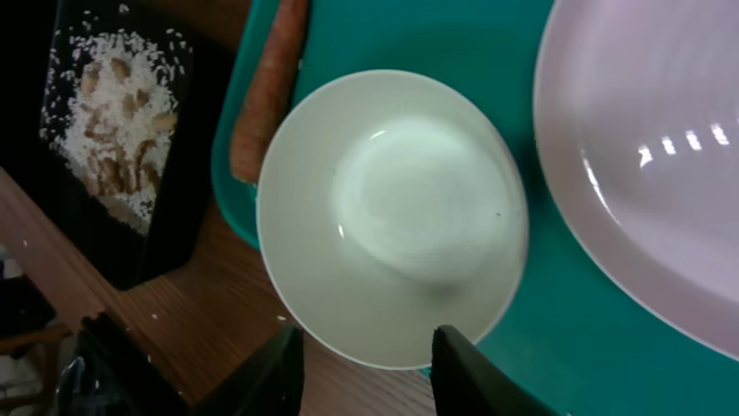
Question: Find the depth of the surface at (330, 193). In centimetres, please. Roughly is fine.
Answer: 20

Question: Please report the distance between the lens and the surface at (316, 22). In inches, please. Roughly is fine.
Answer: 8

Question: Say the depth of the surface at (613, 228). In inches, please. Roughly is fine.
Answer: 6

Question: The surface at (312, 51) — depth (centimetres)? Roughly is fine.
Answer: 21

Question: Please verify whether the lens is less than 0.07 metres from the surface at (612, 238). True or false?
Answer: False.

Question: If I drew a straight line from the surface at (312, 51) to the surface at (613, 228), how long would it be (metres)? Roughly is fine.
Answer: 0.17

